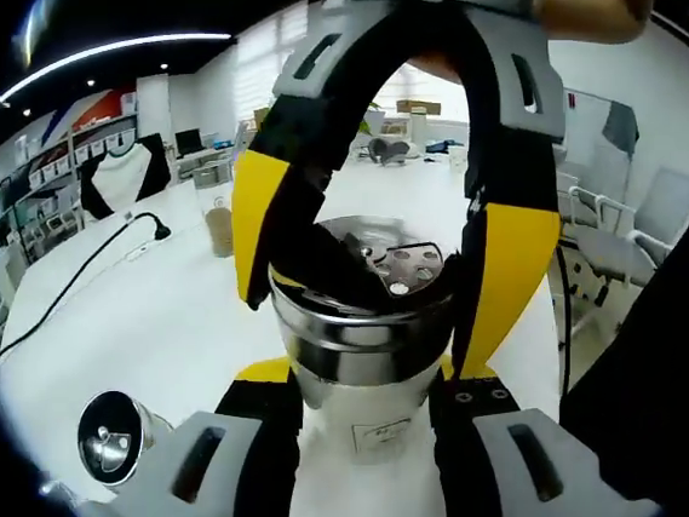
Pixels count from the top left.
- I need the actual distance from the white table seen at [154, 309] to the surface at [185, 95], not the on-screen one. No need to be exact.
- 571 cm.
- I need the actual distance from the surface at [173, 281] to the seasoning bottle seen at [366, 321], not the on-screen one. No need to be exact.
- 32 cm.
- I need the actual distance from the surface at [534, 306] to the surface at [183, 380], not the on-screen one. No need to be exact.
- 32 cm.
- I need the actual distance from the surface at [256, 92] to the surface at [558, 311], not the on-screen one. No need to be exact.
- 433 cm.
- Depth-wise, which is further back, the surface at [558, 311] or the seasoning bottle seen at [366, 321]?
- The surface at [558, 311].
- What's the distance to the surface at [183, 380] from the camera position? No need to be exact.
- 16 cm.
